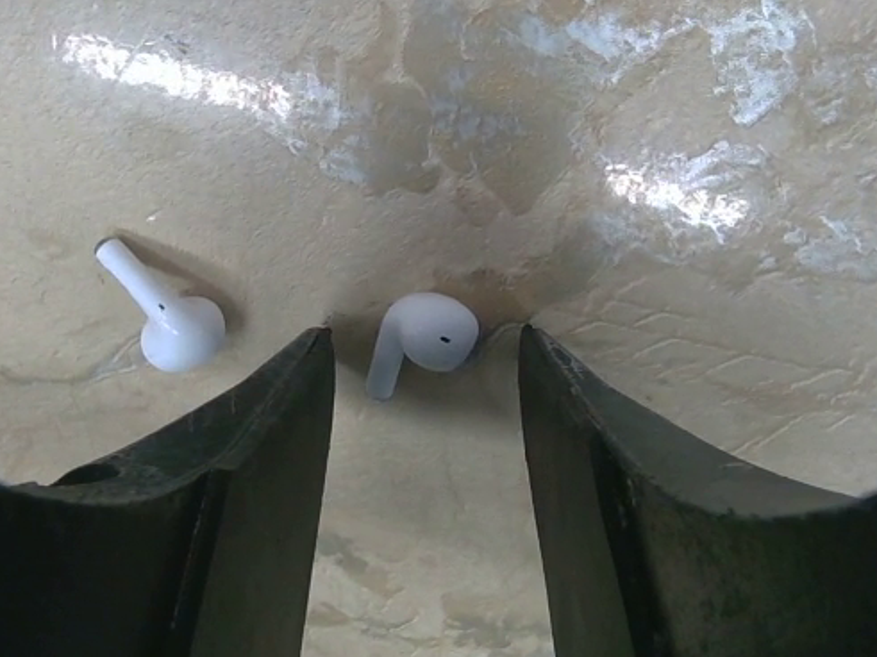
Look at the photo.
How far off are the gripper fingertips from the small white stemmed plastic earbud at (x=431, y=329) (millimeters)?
4 mm.
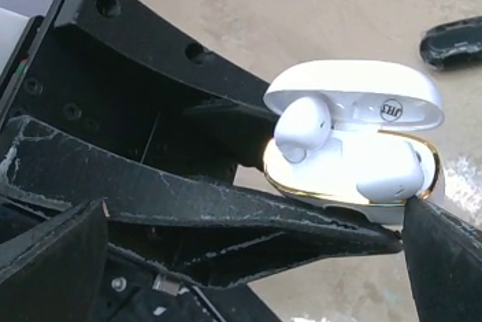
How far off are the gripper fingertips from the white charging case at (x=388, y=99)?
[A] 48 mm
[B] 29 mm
[A]
